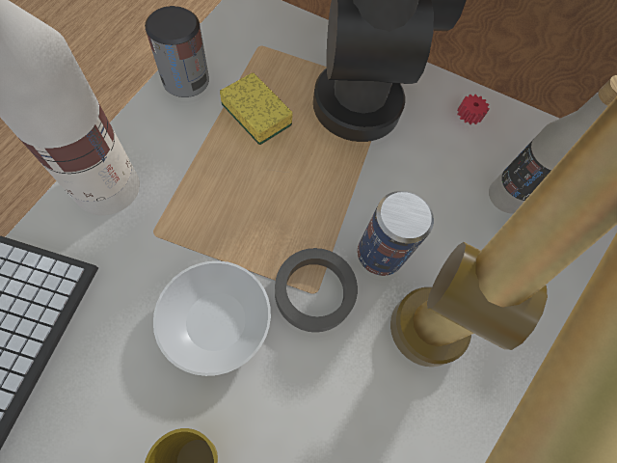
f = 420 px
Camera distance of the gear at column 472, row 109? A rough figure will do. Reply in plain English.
The range from the camera to the gear at column 472, row 109 is 67 centimeters.
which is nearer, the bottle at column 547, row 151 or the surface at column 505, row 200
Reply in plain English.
Looking at the bottle at column 547, row 151 and the surface at column 505, row 200, what sits nearer the lens is the bottle at column 547, row 151.
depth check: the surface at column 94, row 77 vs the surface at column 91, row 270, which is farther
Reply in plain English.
Of the pair the surface at column 94, row 77 and the surface at column 91, row 270, the one farther out is the surface at column 94, row 77.
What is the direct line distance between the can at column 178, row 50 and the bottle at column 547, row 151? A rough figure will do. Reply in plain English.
In the real scene, the can at column 178, row 50 and the bottle at column 547, row 151 are separated by 50 centimeters, point to point.
